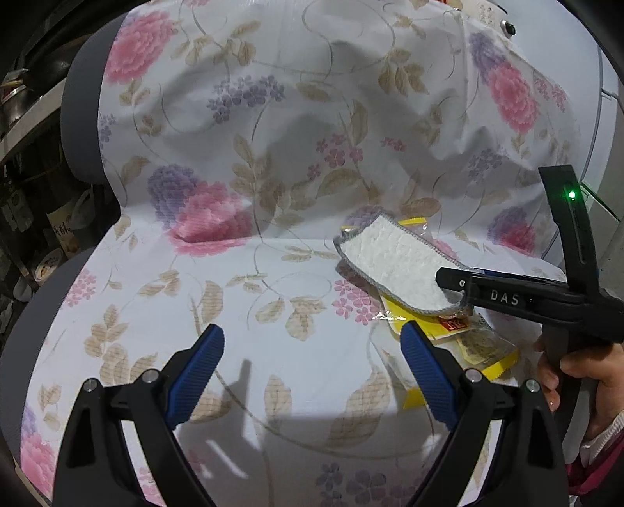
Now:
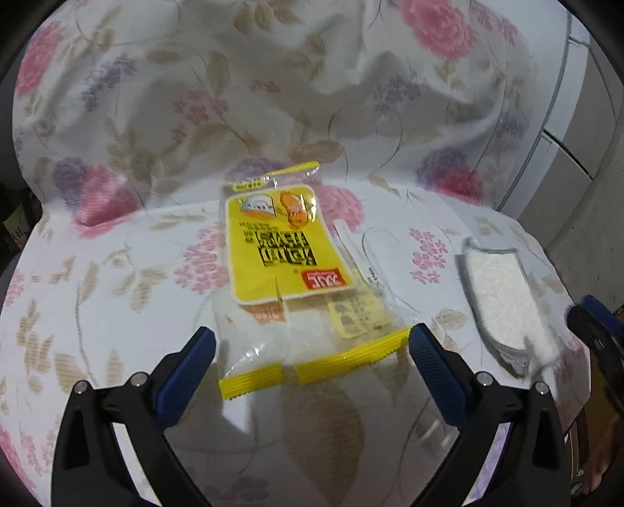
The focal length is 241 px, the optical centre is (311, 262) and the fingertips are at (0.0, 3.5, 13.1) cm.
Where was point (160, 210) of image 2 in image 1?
[278, 240]
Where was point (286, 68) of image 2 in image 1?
[414, 131]
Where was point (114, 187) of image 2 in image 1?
[234, 208]
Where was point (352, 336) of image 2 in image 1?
[477, 363]
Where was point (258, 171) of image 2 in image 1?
[374, 218]
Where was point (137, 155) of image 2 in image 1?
[268, 182]
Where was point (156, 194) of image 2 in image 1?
[275, 224]
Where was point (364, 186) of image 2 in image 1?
[452, 239]
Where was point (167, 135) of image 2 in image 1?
[302, 170]
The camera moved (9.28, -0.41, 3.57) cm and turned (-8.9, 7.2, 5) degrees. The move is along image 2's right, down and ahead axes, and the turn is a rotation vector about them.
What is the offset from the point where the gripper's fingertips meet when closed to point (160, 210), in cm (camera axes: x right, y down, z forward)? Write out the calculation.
In image 1: (278, 240)
Lens distortion: too large to triangulate
Depth ≈ 21.6 cm
Right of the camera ≈ -16.0 cm
Down from the camera ≈ -5.5 cm
From the fingertips = (right, down, depth) − fingertips = (-16.0, -5.5, 21.6) − (0.0, 3.5, 13.1) = (-16.0, -9.0, 8.5) cm
Would closing now pinch that exact spot? no
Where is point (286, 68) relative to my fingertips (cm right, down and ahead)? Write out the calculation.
In image 1: (414, 131)
Lens distortion: too large to triangulate
Depth ≈ 16.6 cm
Right of the camera ≈ -2.3 cm
Down from the camera ≈ -17.8 cm
From the fingertips = (right, down, depth) − fingertips = (-2.3, -17.8, 16.6) − (0.0, 3.5, 13.1) = (-2.3, -21.3, 3.5) cm
Would closing now pinch that exact spot? no
